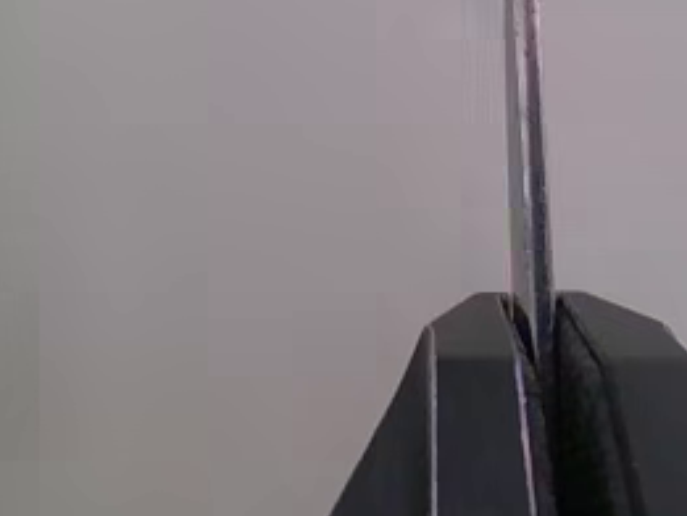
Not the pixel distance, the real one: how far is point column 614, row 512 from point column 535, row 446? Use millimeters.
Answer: 8 mm
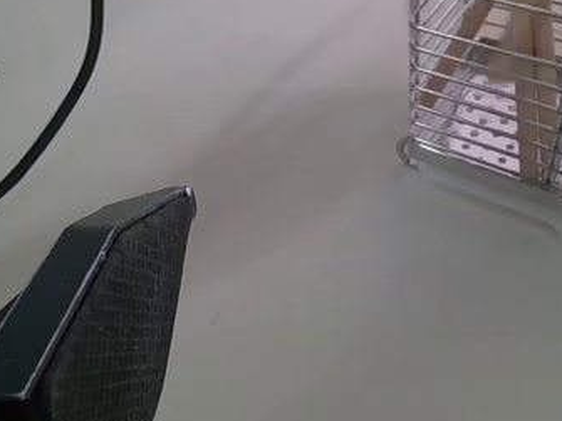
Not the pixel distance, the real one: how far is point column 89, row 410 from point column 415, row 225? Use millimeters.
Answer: 243 mm
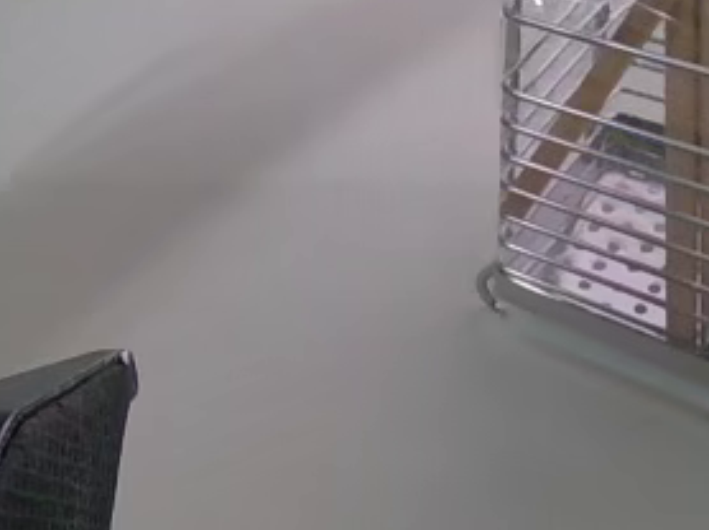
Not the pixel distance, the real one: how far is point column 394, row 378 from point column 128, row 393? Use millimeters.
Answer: 199 mm
